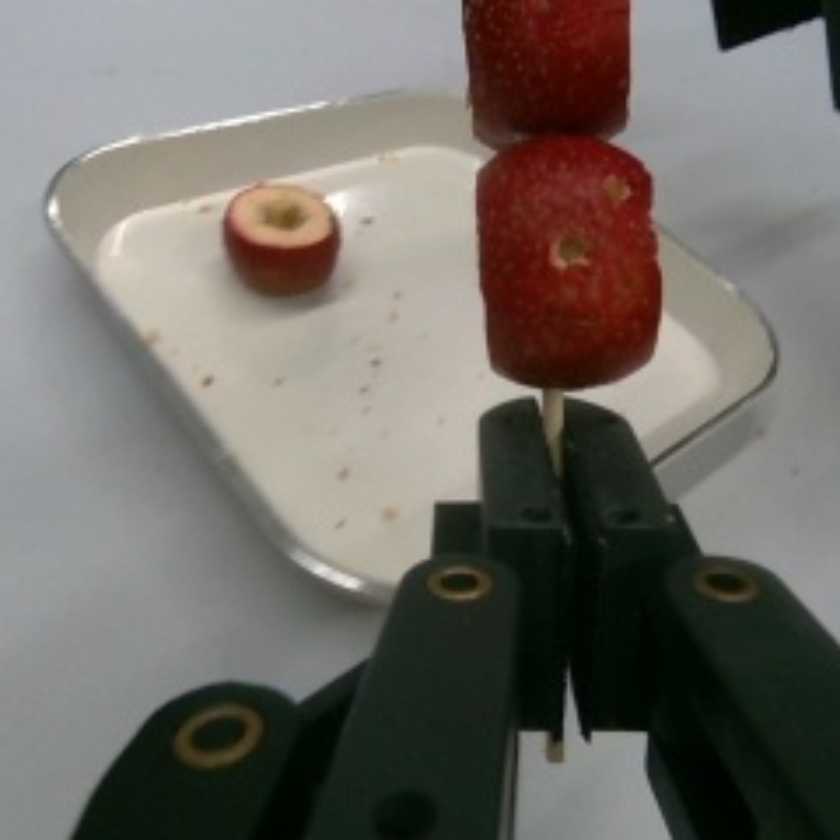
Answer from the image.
Quick one: depth of the tray at (330,386)? A rough figure will do.
18 centimetres
Is the fruit at (565,190) more than 0.9 centimetres wide, edge to edge?
yes
What distance is the fruit at (565,190) from the camera at? A rough figure will do.
8 centimetres
How much length does the fruit at (565,190) have? A rough figure will do.
3 centimetres
Can you estimate how far the fruit at (565,190) is from the tray at (330,386)? A rough figure will do.
11 centimetres
